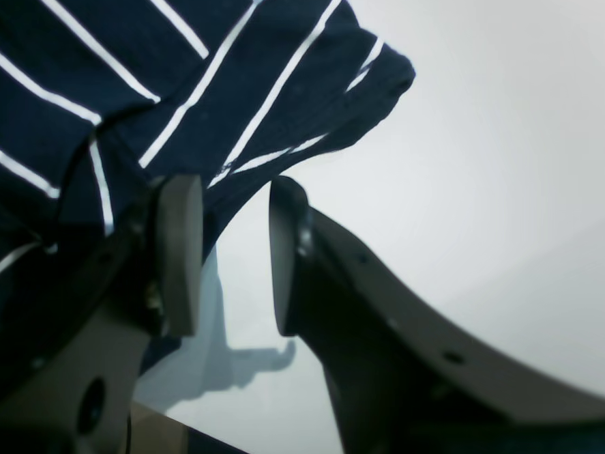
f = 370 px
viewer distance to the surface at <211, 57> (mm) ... 149
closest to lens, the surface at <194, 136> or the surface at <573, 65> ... surface at <194, 136>
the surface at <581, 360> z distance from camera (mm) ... 292
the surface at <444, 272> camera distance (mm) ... 226
